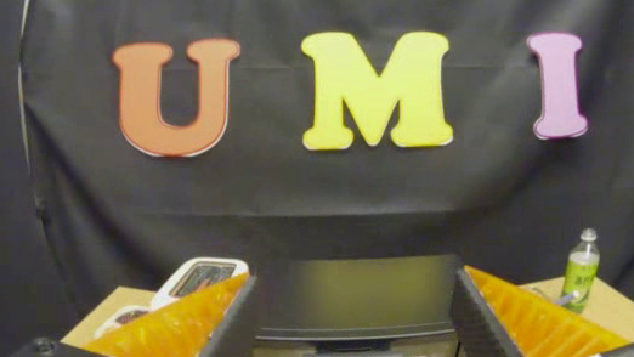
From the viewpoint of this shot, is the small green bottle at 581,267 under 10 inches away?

No

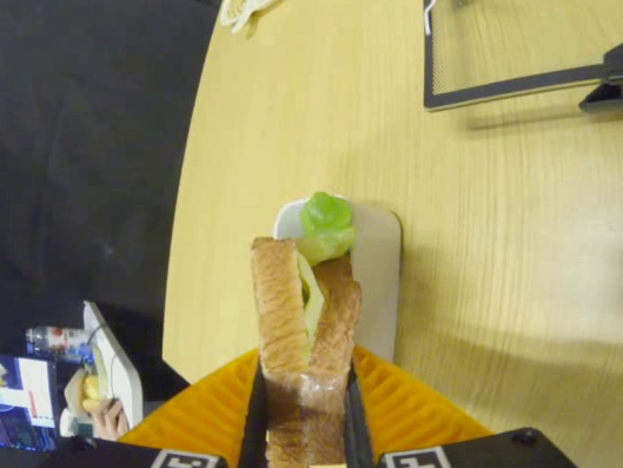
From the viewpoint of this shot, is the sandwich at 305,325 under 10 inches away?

Yes

